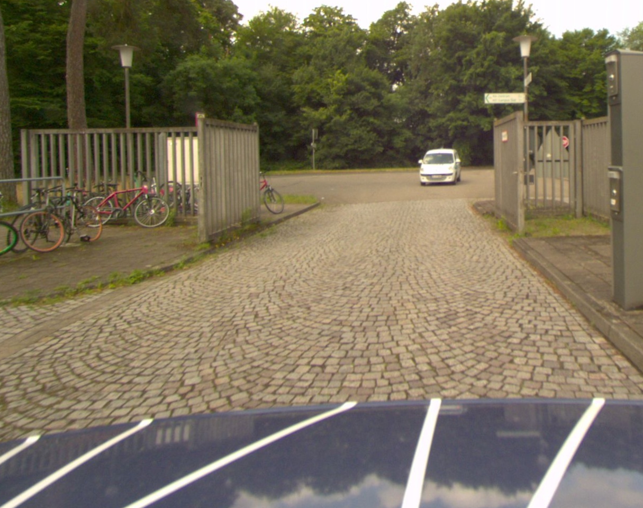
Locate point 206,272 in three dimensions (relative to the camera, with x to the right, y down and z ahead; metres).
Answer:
(-1.61, 0.22, 8.01)

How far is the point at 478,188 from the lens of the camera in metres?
19.4

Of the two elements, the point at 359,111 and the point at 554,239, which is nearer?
the point at 554,239

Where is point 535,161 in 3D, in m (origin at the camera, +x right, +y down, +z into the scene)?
(4.67, -1.93, 9.73)

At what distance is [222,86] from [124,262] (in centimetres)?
4172

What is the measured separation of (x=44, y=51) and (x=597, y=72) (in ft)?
167

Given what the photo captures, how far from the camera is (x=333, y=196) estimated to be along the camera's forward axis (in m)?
20.8

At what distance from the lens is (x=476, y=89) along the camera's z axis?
175 ft

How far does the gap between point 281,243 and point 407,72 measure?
54325 millimetres

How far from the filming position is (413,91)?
53.4 metres

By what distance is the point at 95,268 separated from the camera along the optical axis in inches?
328

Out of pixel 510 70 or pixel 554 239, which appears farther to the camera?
pixel 510 70

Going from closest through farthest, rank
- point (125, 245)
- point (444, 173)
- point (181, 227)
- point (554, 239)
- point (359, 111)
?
point (554, 239) → point (125, 245) → point (181, 227) → point (444, 173) → point (359, 111)

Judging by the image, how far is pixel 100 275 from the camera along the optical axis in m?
7.79

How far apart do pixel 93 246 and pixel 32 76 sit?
35174 millimetres

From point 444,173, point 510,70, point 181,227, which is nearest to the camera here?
point 181,227

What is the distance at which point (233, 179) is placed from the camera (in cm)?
1000

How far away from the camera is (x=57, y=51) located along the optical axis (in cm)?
3974

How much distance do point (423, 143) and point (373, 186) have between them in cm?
2951

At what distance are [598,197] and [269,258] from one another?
21.4 ft

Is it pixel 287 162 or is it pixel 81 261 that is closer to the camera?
pixel 81 261

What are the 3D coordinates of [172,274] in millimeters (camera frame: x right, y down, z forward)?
(-1990, 225, 7689)

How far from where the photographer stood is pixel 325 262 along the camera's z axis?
8082 millimetres
